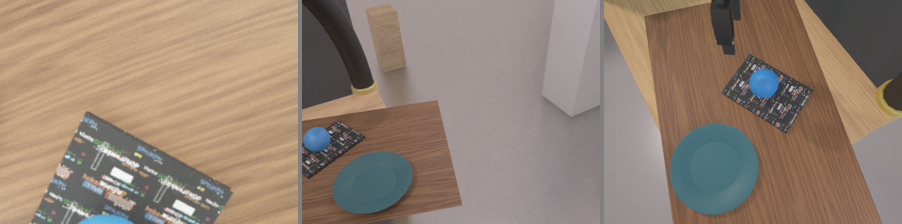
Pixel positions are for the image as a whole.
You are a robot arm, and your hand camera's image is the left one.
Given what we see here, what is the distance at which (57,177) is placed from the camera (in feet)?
0.889

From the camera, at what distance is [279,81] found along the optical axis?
10.43 inches

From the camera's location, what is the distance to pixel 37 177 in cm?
28.3

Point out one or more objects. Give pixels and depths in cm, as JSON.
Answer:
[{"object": "book", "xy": [134, 193], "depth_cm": 27.1}]

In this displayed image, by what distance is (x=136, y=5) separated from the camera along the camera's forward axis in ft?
0.858

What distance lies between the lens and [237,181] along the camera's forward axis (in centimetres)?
27.7

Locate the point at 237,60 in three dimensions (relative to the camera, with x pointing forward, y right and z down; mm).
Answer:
(264, 64, -37)

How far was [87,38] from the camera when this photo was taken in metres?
0.266

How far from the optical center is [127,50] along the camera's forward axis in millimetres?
266

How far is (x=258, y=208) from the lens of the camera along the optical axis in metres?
0.279
